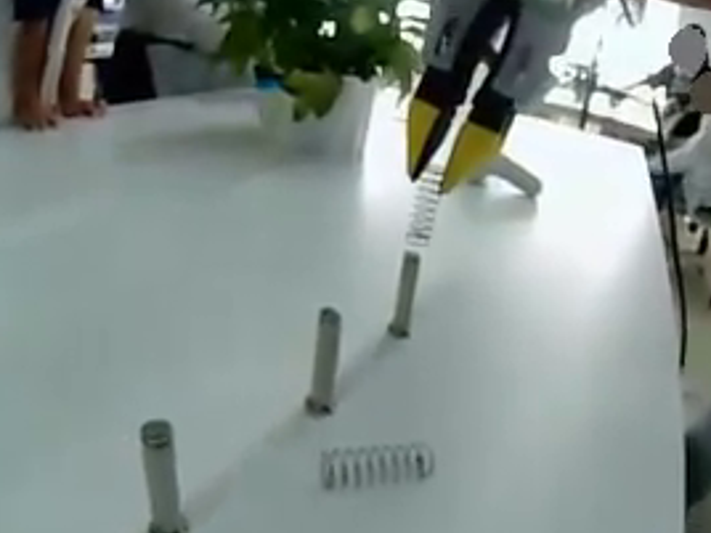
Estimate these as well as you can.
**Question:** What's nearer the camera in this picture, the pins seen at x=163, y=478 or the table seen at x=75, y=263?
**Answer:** The pins.

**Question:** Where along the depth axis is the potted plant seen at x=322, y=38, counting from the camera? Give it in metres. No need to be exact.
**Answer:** 0.75 m.

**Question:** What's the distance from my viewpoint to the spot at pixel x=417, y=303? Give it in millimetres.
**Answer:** 420 mm.

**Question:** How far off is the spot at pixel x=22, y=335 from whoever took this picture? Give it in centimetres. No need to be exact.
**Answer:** 32 cm.

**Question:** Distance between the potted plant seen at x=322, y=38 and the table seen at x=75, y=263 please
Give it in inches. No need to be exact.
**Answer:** 20 in.

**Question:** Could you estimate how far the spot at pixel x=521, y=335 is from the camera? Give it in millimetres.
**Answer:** 392 mm.

